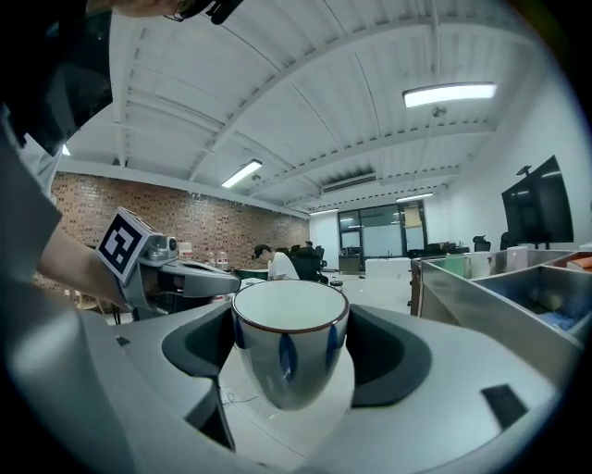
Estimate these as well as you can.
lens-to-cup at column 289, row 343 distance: 0.07 meters
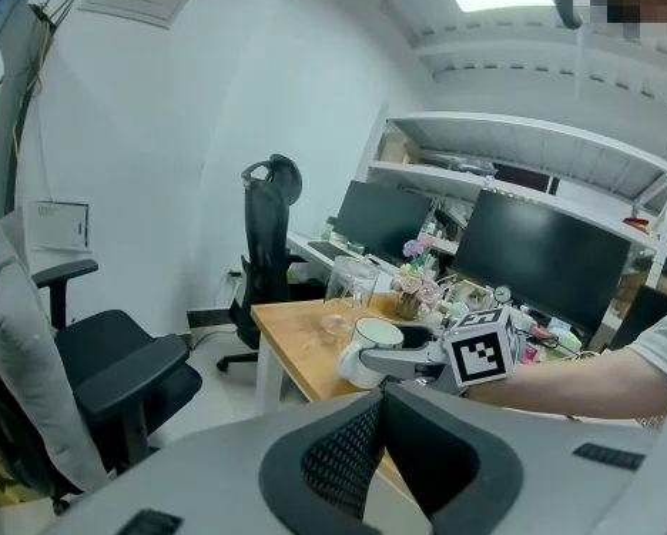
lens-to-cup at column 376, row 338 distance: 0.29 meters
